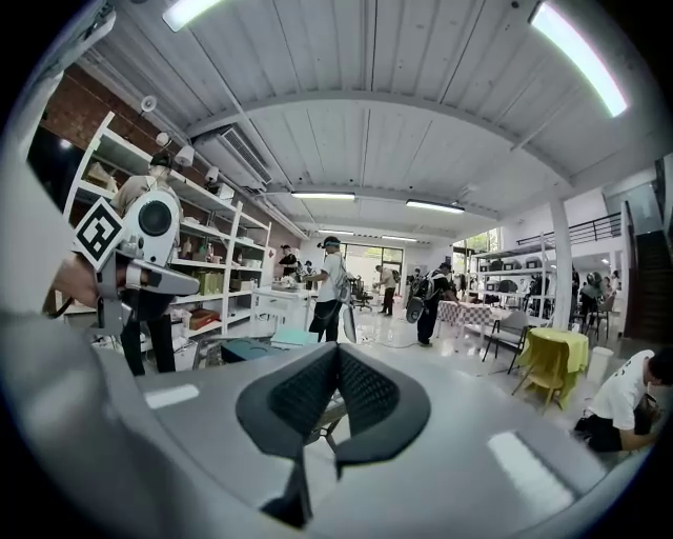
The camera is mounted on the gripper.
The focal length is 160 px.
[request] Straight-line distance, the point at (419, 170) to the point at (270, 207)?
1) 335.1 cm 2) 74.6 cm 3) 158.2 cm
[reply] 1
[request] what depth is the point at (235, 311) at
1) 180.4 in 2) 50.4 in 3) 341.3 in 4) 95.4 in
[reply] 4
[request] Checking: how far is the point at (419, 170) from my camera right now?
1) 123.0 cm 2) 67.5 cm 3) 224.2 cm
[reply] 3
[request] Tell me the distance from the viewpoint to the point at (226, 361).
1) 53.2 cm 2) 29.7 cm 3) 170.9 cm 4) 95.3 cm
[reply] 1
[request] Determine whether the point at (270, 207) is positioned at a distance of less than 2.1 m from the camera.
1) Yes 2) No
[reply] 2
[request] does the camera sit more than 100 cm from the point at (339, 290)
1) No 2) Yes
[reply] 2
